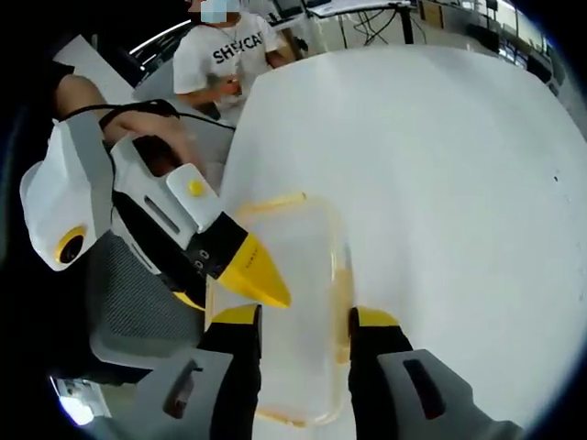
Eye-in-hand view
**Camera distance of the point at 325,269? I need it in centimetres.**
19.5 cm.

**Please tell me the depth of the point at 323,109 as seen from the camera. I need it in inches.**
11.4 in.

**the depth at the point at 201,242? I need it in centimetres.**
7.9 cm.

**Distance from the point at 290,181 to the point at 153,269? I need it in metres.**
0.193 m.

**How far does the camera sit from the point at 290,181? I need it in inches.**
10.0 in.

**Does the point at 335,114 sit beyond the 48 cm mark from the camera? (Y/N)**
N.

